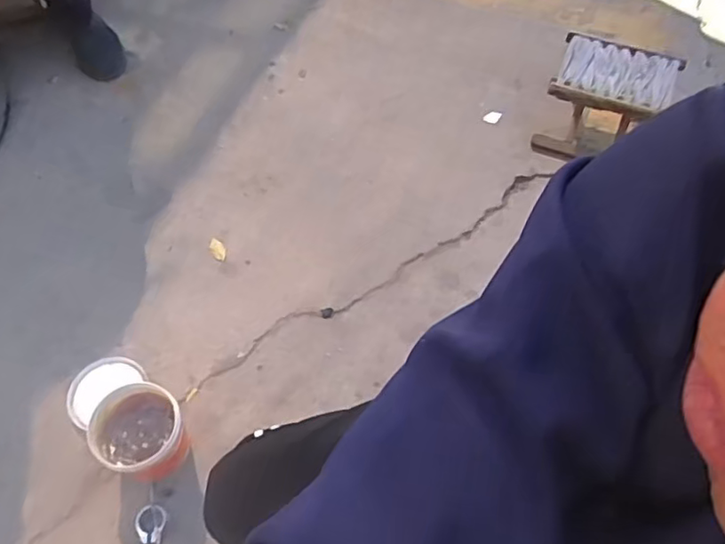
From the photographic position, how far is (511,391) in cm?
22.4

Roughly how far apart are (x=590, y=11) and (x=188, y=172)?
109.6 centimetres

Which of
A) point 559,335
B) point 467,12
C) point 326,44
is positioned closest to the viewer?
point 559,335

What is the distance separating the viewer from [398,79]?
138.1 centimetres

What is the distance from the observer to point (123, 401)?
2.844 feet

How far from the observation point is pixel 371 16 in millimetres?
1494

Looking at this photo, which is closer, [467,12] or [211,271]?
[211,271]

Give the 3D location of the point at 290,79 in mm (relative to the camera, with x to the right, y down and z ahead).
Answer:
(-163, -438, 1369)

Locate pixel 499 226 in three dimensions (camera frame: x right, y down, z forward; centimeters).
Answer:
(26.8, -8.9, 117.3)

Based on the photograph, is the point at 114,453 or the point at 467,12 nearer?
the point at 114,453

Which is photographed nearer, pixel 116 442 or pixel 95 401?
pixel 116 442

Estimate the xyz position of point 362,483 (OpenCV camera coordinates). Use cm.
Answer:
(0.0, 8.5, 24.1)

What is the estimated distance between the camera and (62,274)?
3.570 feet

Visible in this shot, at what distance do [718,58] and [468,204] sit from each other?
0.842 m

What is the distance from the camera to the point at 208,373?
1.001 m

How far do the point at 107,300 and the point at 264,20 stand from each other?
31.99 inches

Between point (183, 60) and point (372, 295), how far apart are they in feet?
2.423

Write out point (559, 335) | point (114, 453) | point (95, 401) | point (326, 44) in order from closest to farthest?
point (559, 335) < point (114, 453) < point (95, 401) < point (326, 44)

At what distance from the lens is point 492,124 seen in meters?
1.329

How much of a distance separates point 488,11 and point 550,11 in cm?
15.8

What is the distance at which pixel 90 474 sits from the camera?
0.900 metres

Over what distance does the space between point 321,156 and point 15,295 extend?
63.5 centimetres

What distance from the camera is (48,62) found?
52.31 inches
